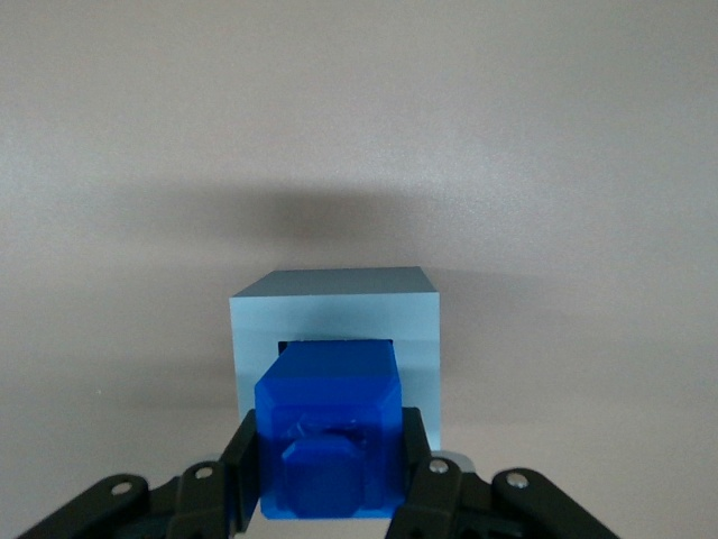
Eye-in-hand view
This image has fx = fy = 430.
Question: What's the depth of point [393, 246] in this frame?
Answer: 26.2 centimetres

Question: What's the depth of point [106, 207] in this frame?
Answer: 26.1 centimetres

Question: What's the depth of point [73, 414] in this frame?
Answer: 27.6 centimetres

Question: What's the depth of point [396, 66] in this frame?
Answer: 25.1 centimetres

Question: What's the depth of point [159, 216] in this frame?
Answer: 26.1 centimetres

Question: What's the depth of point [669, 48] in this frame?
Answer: 24.9 centimetres

